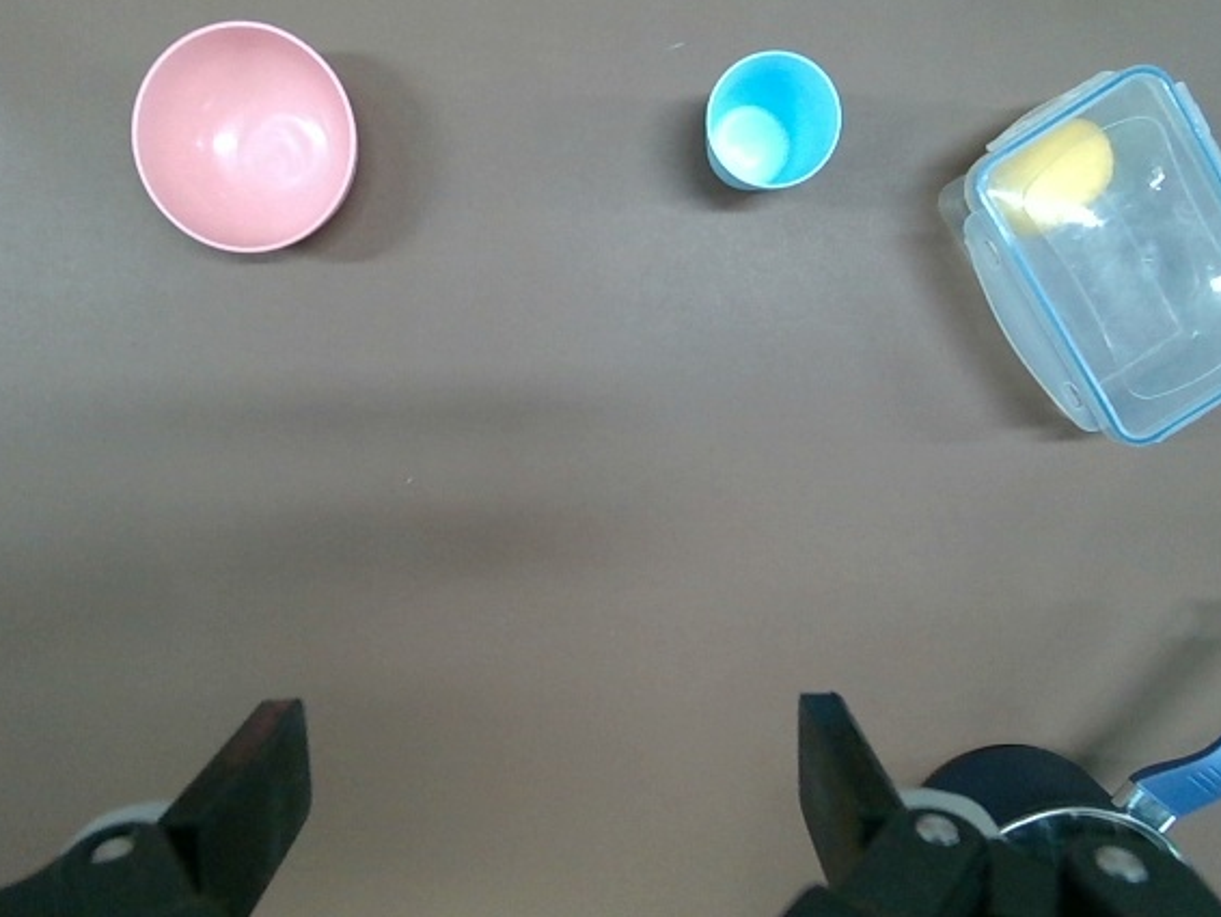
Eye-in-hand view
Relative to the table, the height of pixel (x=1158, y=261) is 57 mm.
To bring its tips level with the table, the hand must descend 412 mm.
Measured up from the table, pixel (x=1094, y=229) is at 62 mm.
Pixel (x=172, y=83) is 38 mm above the table.
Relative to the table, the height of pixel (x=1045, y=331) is 73 mm.
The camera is 568 mm above the table.
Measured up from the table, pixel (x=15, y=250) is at 0 mm.
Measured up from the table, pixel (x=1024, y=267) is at 81 mm.
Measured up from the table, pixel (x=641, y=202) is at 0 mm.
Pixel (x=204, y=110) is 21 mm above the table.
